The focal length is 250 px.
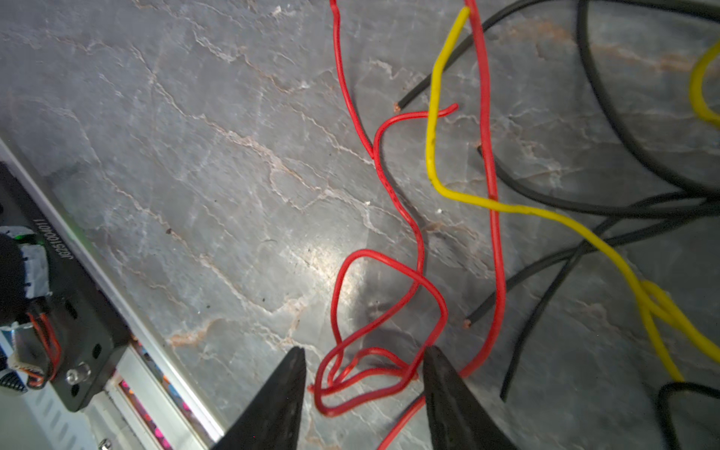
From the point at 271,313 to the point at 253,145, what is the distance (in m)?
0.089

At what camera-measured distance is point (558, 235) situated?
10.3cm

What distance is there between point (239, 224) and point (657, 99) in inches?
7.64

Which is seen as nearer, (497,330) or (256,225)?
(497,330)

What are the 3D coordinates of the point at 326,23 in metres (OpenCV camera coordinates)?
(-0.020, -0.094, 0.131)

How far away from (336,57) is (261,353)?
153mm

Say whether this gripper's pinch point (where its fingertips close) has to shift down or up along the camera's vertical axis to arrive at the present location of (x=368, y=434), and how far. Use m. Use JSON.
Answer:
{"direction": "down", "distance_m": 0.050}

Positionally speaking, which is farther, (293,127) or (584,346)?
(293,127)

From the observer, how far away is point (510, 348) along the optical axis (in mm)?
108

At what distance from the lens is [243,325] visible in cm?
14.5

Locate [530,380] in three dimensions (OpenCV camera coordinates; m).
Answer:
(0.069, 0.065, 0.106)

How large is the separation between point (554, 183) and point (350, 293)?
100mm

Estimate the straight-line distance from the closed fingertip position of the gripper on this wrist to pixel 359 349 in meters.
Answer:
0.034

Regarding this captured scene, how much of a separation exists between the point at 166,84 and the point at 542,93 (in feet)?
0.691

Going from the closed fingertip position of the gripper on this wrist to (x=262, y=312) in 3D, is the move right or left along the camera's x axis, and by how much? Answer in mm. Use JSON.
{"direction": "left", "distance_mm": 56}

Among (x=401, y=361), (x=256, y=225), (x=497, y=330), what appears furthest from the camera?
(x=256, y=225)

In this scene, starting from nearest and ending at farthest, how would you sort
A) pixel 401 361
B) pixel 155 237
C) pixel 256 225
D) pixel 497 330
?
pixel 497 330 < pixel 401 361 < pixel 256 225 < pixel 155 237

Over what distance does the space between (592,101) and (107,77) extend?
0.936ft

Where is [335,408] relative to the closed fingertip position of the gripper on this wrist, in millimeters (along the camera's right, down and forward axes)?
(-13, 40, 33)

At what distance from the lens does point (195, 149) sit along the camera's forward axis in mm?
155

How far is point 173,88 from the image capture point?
0.524 ft

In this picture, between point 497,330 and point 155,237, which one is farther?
point 155,237

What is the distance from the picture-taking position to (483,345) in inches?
4.12

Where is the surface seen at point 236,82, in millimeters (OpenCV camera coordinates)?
(-74, -73, 146)

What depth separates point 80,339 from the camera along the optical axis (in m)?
0.170

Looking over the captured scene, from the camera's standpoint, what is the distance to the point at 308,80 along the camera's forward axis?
13.4 cm

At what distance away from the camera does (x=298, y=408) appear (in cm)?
8.5
